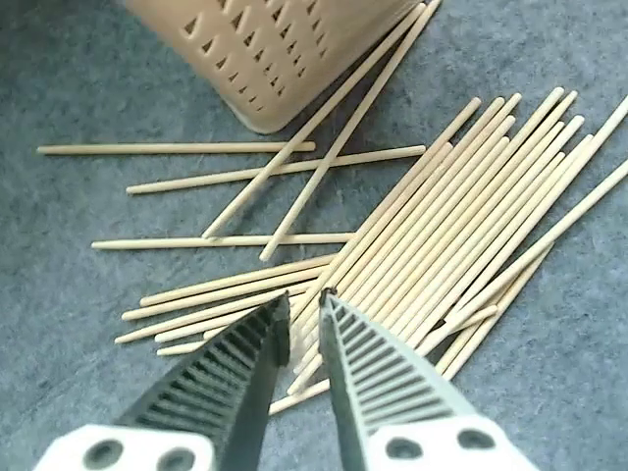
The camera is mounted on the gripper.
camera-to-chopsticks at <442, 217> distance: 25.0 cm
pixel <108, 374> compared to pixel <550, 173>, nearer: Pixel <550, 173>
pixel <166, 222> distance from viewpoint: 29.0 cm
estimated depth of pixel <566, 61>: 24.3 cm
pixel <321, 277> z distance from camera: 26.0 cm
